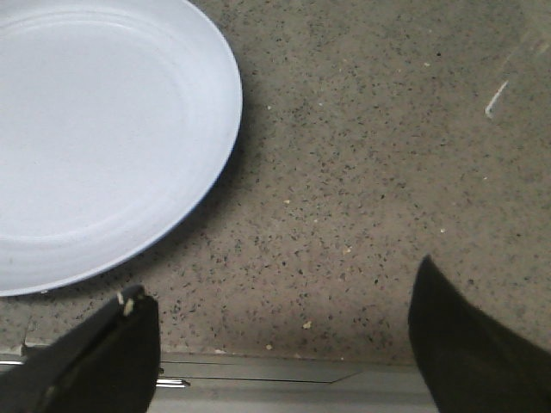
Q: what is distance of the surface at [474, 355] to the camera
A: Approximately 3.2 in.
Q: what is distance of the surface at [187, 394] to the camera
A: Approximately 8.2 in.
Q: what is distance of the surface at [385, 23] to the camera
A: Approximately 12.9 in.
Q: what is distance of the surface at [316, 163] to the camera
A: Approximately 10.5 in.
Q: what is distance of the surface at [447, 386] to the camera
A: Approximately 3.7 in.
